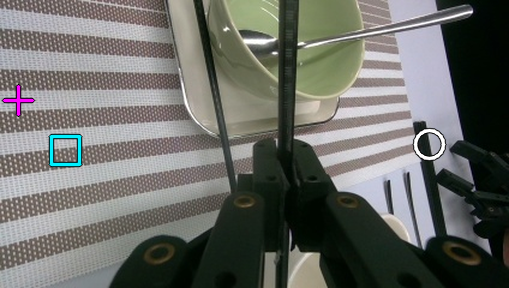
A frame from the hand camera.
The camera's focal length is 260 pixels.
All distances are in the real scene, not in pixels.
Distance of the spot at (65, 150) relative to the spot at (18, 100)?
The Euclidean distance from the spot at (18, 100) to the spot at (65, 150) measures 34 mm.
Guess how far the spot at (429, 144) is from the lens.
The camera's distance to the spot at (429, 144) comes out to 362 mm.
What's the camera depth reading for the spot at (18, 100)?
In camera coordinates, the spot at (18, 100) has a depth of 139 mm.
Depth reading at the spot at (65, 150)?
In camera coordinates, the spot at (65, 150) has a depth of 147 mm.
